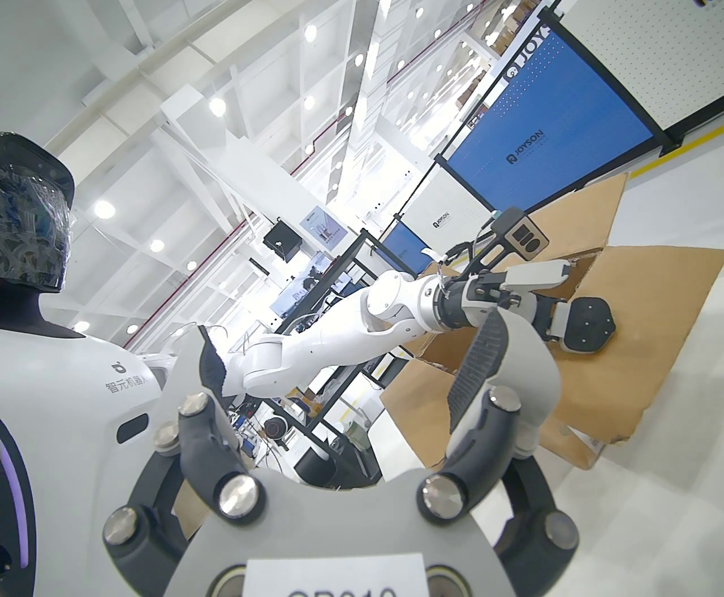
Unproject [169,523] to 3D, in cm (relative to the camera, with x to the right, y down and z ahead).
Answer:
(-4.6, 5.7, 6.5)

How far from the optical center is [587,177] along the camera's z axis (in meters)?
2.150

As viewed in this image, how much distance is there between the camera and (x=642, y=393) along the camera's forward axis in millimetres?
216

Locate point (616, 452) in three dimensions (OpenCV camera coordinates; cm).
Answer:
(31.5, 18.7, 30.0)

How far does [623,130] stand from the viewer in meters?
1.708

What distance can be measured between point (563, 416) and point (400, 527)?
1.004ft

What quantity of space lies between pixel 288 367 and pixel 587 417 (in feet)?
1.361

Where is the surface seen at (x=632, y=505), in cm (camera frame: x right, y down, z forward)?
(29.2, 21.8, 25.1)

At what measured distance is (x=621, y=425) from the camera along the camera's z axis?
8.59 inches

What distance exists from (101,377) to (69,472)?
0.359 feet

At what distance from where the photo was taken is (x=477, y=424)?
70mm

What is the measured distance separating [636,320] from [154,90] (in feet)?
15.104

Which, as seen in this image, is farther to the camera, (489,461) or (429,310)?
(429,310)

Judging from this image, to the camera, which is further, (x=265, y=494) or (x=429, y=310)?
(x=429, y=310)

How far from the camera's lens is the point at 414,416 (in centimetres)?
40.8

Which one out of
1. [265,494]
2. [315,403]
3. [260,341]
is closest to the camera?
[265,494]

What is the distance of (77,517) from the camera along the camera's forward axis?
0.756 ft

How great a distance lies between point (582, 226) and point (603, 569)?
15.75 inches

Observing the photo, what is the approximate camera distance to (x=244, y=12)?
123.19 inches

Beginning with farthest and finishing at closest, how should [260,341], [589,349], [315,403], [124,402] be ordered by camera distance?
[315,403]
[260,341]
[124,402]
[589,349]

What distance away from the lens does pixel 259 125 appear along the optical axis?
14.508 ft

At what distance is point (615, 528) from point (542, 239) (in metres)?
0.320
